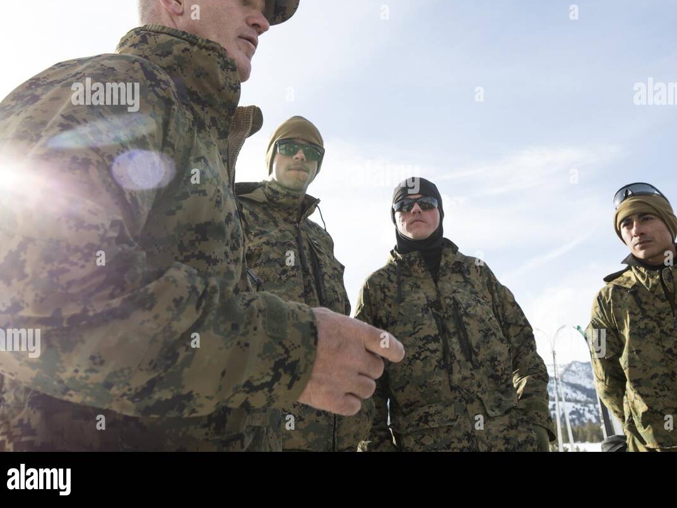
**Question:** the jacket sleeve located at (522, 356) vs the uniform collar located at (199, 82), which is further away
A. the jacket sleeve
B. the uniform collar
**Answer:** A

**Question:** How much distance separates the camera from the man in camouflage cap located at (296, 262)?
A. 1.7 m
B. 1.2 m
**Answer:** A

